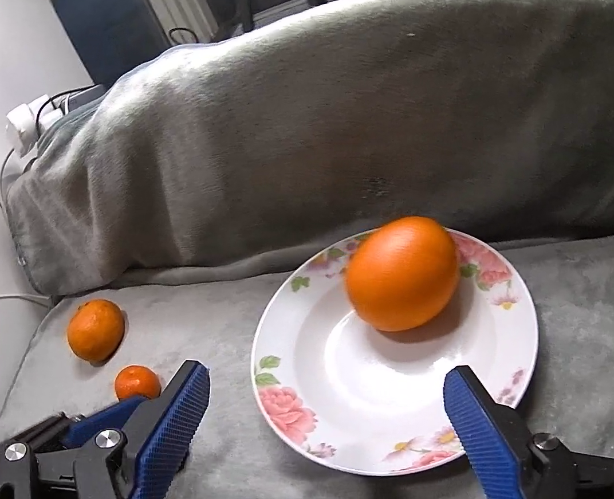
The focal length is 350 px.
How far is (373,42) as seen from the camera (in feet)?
0.576

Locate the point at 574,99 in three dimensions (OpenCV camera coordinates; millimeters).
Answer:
(163, -97, 157)

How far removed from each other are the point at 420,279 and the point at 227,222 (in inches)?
7.06

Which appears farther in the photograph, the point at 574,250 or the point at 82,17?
the point at 82,17

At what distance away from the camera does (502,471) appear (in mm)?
62

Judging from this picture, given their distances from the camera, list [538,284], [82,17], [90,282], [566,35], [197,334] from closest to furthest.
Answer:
[566,35] < [538,284] < [197,334] < [90,282] < [82,17]

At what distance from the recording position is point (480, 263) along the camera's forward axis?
0.214 m

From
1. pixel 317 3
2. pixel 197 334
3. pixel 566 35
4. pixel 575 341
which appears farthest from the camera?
pixel 197 334

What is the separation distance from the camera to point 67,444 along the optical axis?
0.139 m

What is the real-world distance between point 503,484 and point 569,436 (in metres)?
0.128

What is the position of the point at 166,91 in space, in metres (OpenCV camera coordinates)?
(-0.104, -0.118, 0.228)

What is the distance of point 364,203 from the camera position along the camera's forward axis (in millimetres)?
269

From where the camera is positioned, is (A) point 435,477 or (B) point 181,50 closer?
(A) point 435,477

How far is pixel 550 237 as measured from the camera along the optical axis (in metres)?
0.231

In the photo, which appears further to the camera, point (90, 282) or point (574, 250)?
point (90, 282)

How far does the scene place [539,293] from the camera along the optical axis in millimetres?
202

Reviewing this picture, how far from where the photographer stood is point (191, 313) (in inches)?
12.80

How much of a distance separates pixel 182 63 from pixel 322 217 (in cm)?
16.8

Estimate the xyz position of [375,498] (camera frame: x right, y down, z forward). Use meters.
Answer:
(0.036, 0.135, 0.154)

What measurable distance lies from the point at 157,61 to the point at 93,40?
0.690 meters

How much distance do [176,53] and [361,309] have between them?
24.5 cm

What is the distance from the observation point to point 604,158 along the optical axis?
0.564 feet

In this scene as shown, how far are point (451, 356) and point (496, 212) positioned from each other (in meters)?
0.113
